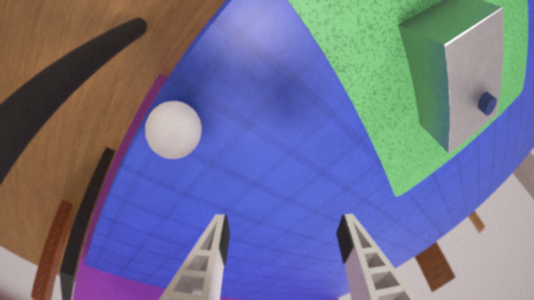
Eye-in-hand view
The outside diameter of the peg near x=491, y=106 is 1.8cm.
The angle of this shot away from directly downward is 41 deg.
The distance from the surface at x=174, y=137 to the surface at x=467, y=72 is 20.5cm.
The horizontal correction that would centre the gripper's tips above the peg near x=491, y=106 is 19.7cm.
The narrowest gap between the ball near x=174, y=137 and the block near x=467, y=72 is 16.1cm.
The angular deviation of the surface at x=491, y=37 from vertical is 90 deg.
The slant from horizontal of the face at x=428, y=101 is 90 deg.
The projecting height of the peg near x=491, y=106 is 1.0cm.
